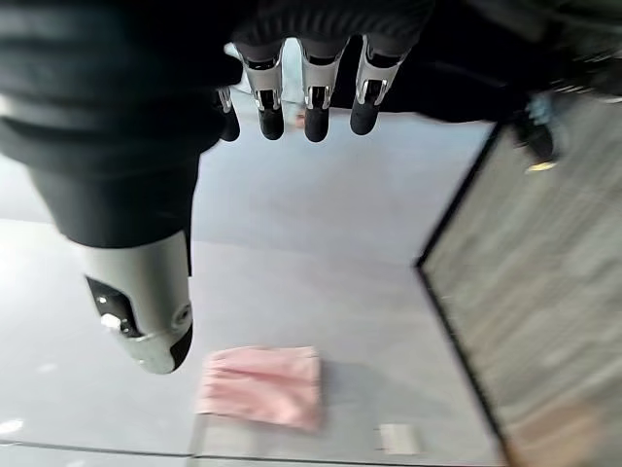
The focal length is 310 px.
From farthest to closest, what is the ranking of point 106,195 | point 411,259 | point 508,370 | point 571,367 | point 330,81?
1. point 411,259
2. point 508,370
3. point 571,367
4. point 330,81
5. point 106,195

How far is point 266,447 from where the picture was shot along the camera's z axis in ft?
2.994

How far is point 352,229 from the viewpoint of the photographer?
1.340m

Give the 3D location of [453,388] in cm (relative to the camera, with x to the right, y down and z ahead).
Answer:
(56.0, 49.9, 109.7)

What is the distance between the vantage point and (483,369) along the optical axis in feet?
3.824

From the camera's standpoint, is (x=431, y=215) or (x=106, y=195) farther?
(x=431, y=215)

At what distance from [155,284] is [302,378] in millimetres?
1031

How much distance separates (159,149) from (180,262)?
0.034m

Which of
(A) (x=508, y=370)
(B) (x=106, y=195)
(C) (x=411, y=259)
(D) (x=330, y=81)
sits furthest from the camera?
(C) (x=411, y=259)

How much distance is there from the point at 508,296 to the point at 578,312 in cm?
25.0

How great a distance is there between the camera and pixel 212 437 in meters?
0.918

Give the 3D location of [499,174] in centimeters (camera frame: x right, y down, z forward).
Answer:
(74.5, -27.1, 113.0)

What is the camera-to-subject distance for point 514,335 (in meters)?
1.076

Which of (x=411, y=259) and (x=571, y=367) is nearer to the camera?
(x=571, y=367)

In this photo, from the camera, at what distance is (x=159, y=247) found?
2.88 inches

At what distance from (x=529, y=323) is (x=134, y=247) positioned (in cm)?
127.0

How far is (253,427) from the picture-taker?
951 mm

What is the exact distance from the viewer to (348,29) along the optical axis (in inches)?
2.46

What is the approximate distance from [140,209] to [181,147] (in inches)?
0.64

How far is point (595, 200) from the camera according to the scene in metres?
0.806

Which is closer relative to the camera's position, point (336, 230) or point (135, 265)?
point (135, 265)

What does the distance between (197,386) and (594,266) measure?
1208mm

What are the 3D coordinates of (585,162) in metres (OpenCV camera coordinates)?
(0.783, -0.232, 0.826)
